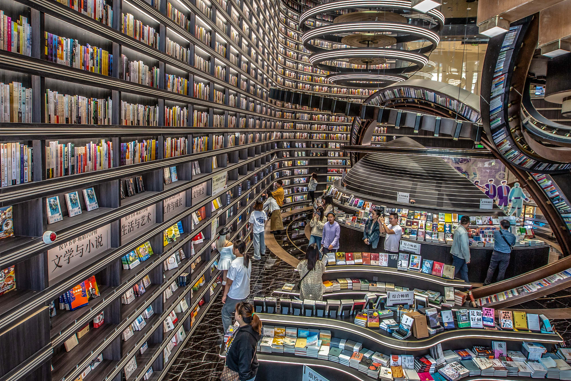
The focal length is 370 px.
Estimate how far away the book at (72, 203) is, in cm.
308.8
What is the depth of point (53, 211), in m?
2.842
